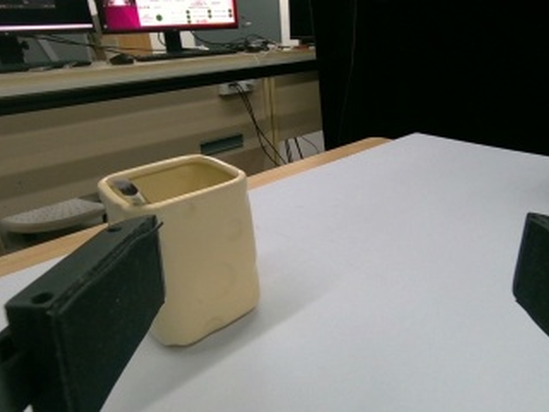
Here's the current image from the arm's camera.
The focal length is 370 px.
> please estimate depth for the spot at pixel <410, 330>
The camera is 25.4 centimeters from the spot at pixel <410, 330>.
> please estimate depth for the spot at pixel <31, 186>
The camera is 129.8 centimeters from the spot at pixel <31, 186>.
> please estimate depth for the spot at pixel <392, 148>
The camera is 64.3 centimeters from the spot at pixel <392, 148>.
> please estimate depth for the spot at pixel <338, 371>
The camera is 22.9 centimeters from the spot at pixel <338, 371>.
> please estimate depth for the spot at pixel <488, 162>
The camera is 53.9 centimeters from the spot at pixel <488, 162>.
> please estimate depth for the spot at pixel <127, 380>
The camera is 24.1 centimeters from the spot at pixel <127, 380>.
